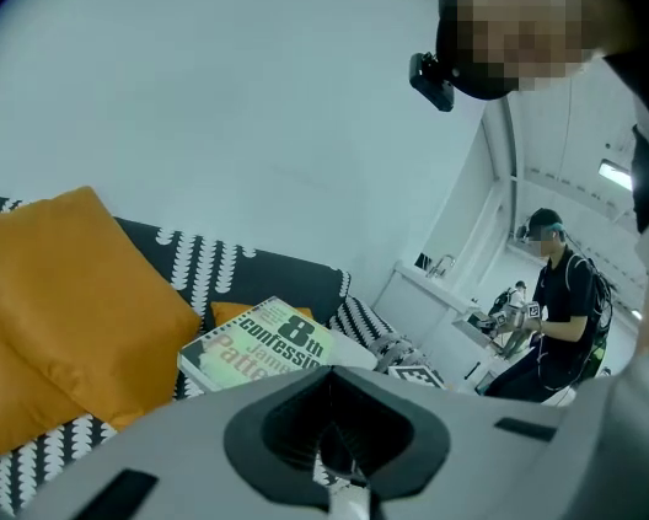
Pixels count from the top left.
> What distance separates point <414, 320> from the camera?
~104.0 cm.
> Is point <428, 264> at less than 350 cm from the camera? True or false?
True.
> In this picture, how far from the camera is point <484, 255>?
~283.6 cm.
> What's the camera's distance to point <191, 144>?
~43.1 cm.
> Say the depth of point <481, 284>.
~355.8 cm.
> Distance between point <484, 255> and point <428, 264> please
~219.4 cm.
